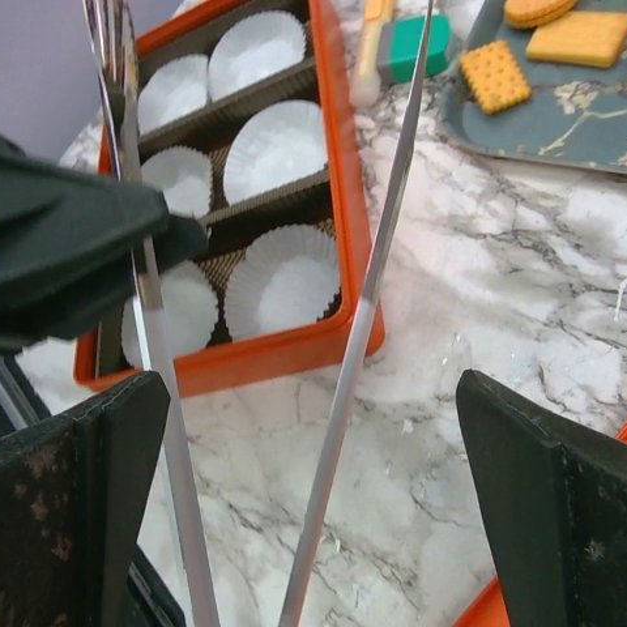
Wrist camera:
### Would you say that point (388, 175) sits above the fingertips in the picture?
yes

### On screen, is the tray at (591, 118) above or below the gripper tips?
above

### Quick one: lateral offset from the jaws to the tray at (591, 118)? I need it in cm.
right 16.7 cm

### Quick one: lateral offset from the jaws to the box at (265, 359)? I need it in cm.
left 3.0 cm

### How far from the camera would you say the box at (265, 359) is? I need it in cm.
30.7 cm

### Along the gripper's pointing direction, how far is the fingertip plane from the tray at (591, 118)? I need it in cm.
20.8 cm

